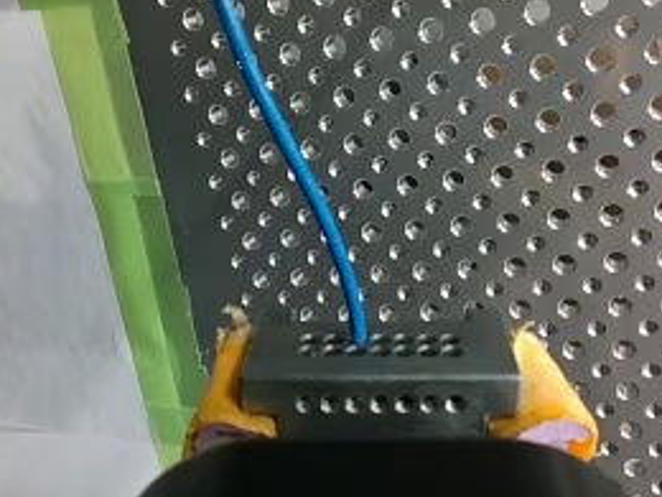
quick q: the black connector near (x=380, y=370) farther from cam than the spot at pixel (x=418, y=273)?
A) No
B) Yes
A)
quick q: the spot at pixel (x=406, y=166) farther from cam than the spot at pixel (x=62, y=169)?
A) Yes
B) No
B)
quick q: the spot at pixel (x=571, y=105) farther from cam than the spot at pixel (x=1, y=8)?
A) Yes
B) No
B)
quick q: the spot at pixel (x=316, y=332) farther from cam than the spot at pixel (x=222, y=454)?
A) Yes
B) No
A)
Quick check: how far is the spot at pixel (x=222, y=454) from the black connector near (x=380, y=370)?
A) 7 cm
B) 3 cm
B)
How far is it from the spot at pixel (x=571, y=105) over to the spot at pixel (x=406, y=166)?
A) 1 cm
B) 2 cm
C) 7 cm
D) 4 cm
C)
